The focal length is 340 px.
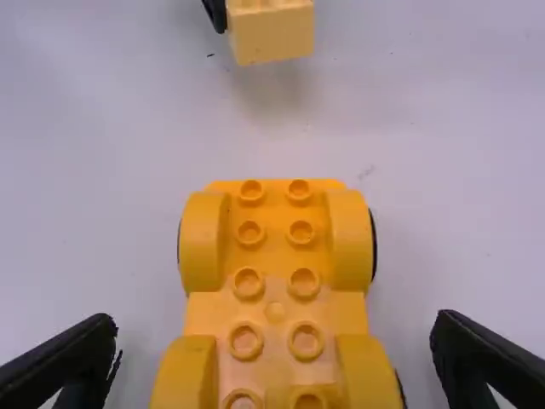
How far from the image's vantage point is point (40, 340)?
4.39 inches

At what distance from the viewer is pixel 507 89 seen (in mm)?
174

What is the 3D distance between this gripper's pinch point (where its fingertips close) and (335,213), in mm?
38

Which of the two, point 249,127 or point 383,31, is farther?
point 383,31

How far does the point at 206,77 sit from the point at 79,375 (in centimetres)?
15.6

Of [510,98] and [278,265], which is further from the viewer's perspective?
[510,98]

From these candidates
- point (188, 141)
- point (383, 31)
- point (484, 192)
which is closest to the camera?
point (484, 192)

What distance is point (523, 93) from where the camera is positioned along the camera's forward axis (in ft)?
0.56

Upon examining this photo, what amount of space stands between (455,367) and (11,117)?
223 millimetres

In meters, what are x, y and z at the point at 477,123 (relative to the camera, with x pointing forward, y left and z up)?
(0.161, -0.099, 0.042)

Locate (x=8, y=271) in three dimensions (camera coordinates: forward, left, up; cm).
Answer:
(12.6, 10.1, -2.4)

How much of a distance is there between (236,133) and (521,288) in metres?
0.13

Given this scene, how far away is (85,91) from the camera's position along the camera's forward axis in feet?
0.60

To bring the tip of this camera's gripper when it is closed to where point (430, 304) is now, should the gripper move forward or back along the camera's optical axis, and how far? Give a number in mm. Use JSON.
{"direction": "forward", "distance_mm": 19}

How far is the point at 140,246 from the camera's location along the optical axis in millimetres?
130

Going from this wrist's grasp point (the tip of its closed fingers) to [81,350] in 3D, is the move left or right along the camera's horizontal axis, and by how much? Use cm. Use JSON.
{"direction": "left", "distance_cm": 4.6}

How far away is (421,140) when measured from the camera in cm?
15.6

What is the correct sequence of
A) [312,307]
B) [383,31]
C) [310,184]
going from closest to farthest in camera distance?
[312,307] < [310,184] < [383,31]

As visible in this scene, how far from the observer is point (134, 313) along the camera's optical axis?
11.6 centimetres

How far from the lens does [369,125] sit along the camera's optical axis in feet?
0.53

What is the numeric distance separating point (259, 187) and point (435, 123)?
105 millimetres

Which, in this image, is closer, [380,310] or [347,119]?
[380,310]

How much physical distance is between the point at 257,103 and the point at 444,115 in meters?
0.09

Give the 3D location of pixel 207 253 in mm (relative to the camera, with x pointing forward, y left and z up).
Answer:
(89, 18, -12)

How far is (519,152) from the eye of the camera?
150mm

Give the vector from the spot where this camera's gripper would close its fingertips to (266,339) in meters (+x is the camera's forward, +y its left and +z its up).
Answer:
(-0.009, 0.003, 0.001)

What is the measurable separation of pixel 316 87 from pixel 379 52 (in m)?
0.05
